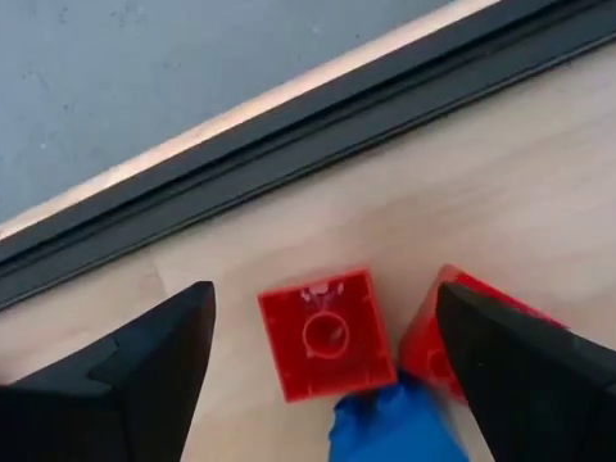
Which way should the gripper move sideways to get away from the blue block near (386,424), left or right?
left
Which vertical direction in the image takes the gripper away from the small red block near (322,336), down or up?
up
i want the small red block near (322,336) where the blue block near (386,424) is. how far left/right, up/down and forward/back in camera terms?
right 0.6 in, then down 0.8 in, then back 0.4 in
